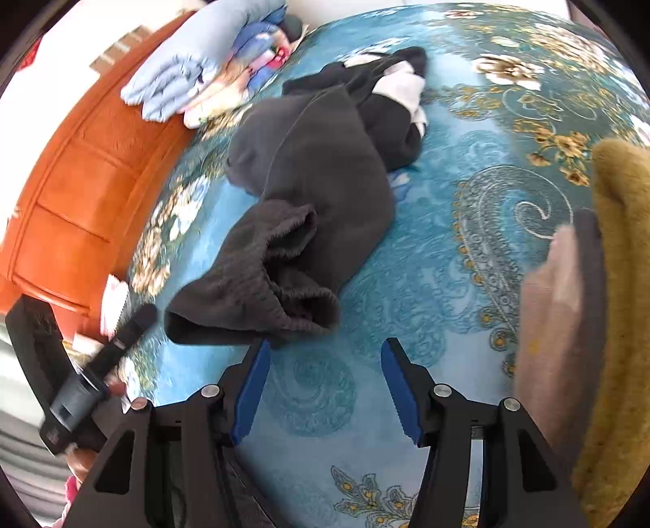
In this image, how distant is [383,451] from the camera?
190 mm

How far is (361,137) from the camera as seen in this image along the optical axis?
0.262 metres

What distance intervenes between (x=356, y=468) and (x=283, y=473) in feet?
0.316

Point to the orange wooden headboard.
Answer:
[81,183]

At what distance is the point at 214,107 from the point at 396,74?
29.83 inches

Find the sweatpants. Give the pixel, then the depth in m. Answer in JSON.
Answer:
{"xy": [313, 175], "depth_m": 0.269}

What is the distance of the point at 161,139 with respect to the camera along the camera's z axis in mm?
758

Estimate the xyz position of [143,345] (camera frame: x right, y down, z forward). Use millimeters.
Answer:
(-455, 167, 492)

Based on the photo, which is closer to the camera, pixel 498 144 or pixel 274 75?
pixel 498 144

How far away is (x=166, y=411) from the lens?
6.6 cm

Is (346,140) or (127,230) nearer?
(346,140)

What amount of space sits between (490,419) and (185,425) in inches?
3.91

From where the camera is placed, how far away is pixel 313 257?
266 millimetres

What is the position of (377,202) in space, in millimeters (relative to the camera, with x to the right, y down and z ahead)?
(61, -86, 267)

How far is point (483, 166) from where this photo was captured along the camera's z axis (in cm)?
23.1

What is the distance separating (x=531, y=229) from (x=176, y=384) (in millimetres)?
578

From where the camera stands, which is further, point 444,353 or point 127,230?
point 127,230

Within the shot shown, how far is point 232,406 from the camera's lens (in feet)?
0.232

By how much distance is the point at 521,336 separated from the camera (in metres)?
0.127
